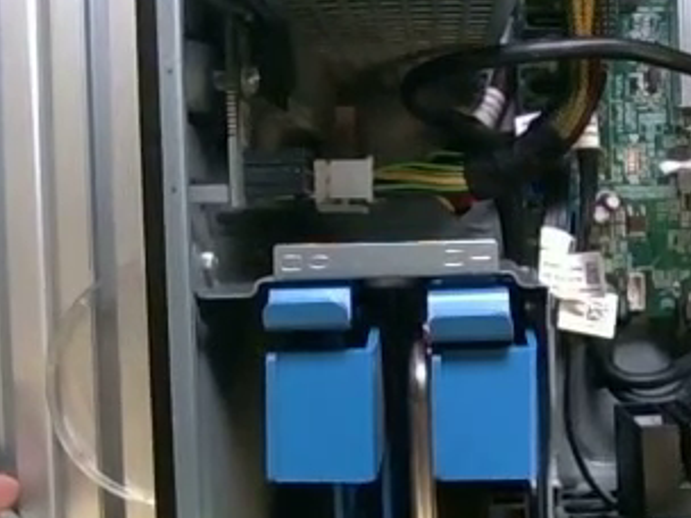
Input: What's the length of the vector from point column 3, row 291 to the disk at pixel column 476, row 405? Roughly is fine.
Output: 24 centimeters
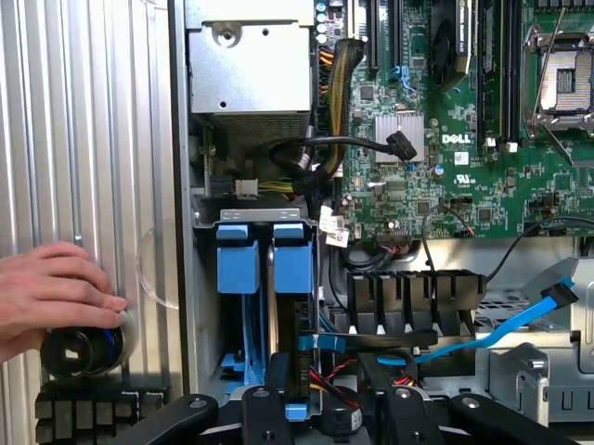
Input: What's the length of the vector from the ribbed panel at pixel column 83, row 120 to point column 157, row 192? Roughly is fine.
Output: 10 centimeters
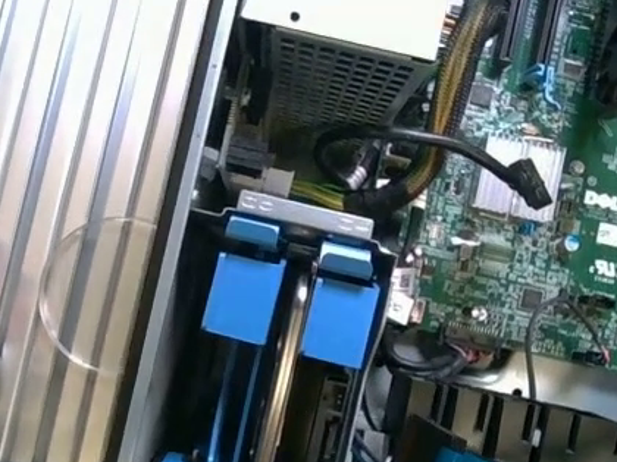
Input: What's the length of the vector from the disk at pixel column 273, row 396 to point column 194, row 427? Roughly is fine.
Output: 5 centimeters
